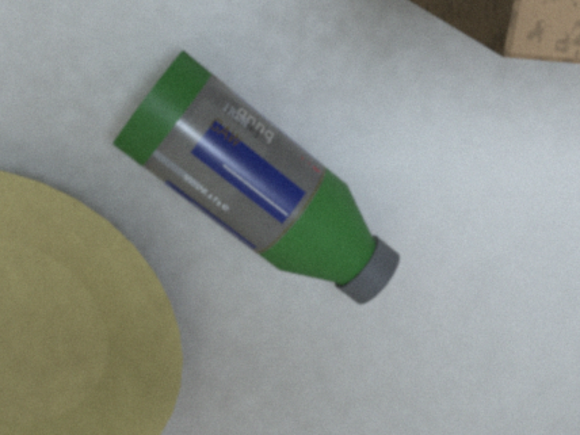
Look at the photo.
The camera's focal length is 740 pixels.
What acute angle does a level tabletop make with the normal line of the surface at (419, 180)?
roughly 90 degrees
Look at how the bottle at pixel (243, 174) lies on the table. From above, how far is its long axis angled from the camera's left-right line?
roughly 40 degrees
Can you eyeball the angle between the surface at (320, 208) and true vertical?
roughly 54 degrees
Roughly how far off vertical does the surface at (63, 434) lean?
roughly 67 degrees
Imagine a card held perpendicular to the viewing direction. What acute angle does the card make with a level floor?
roughly 20 degrees
